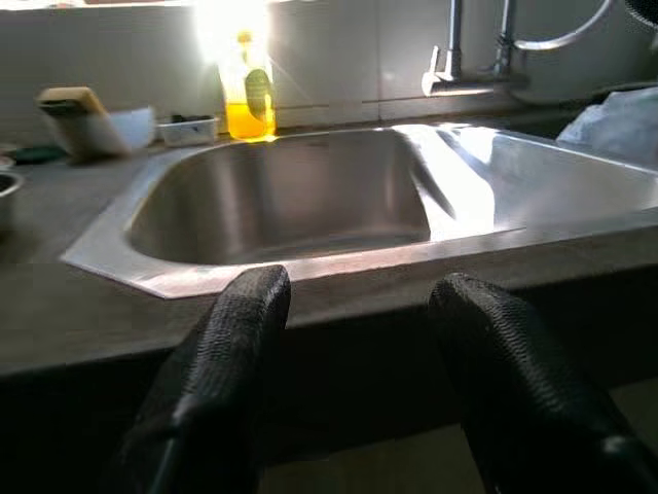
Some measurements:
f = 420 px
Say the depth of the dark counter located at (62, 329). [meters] 0.175 meters
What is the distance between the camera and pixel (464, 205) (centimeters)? 62.1 centimeters
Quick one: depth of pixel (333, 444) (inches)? 7.8 inches
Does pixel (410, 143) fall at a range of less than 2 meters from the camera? yes
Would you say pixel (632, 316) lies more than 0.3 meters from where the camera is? no
